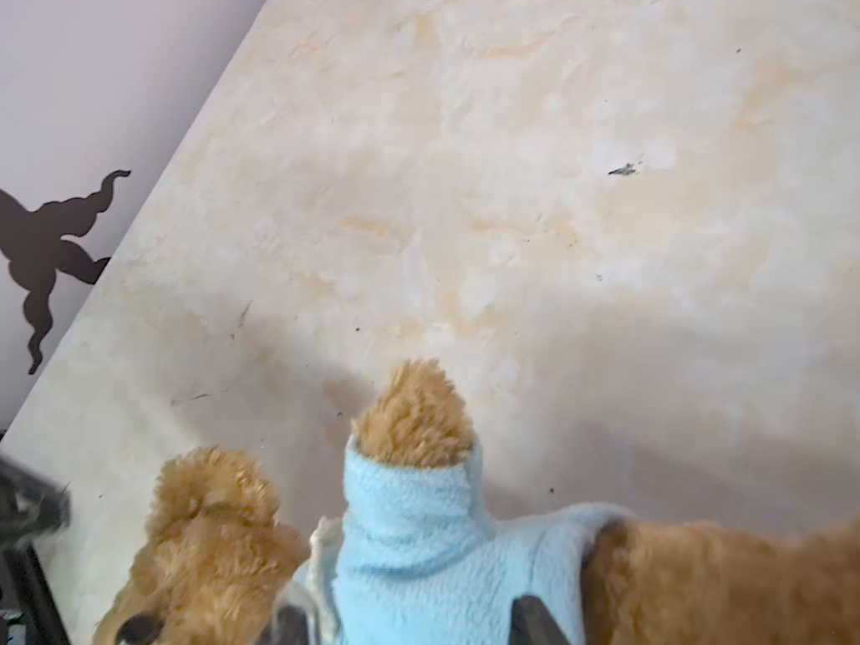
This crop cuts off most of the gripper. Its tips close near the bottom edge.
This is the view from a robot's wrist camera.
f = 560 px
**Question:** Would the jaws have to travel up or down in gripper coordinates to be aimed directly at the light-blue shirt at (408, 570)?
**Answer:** down

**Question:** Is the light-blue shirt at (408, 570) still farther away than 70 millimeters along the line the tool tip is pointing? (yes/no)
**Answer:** no

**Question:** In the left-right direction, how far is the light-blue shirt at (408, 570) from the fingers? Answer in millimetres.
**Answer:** right 3

